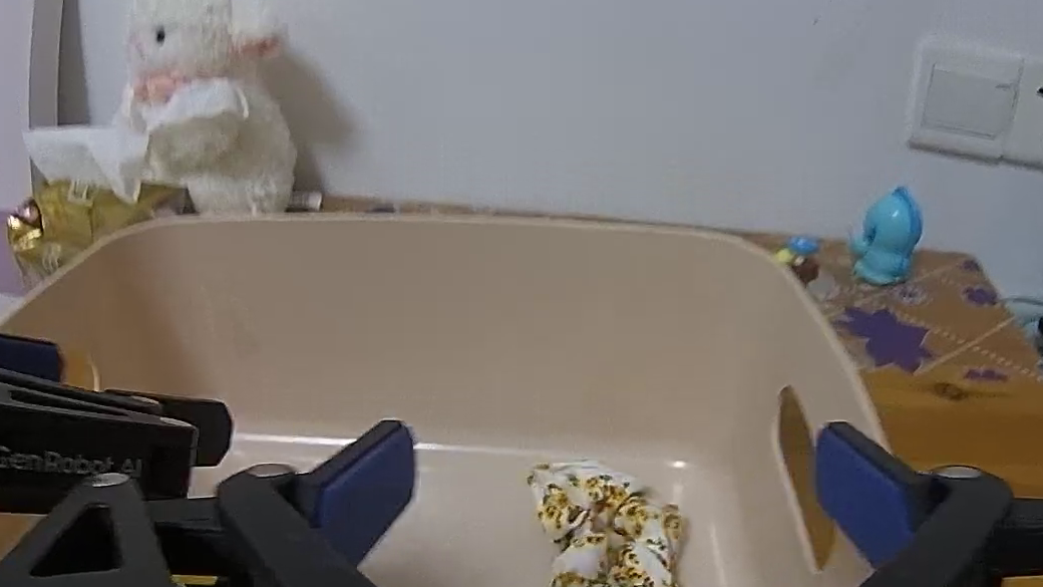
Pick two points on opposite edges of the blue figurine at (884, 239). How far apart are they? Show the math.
Physical size ≈ 7.7 cm
Edge pixels: (870, 282), (902, 186)
Size in the image = √((902 − 870)² + (282 − 186)²) = 101 px
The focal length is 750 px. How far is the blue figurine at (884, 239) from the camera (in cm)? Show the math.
Distance = focal length × physical size ÷ size in the image = 750 × 7.7 ÷ 101 = 57.2 cm
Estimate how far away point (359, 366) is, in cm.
33.6
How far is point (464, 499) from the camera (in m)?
0.324
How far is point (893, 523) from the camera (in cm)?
10.4
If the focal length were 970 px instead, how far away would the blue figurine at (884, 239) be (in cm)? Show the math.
Distance = focal length × physical size ÷ size in the image = 970 × 7.7 ÷ 101 = 74.0 cm
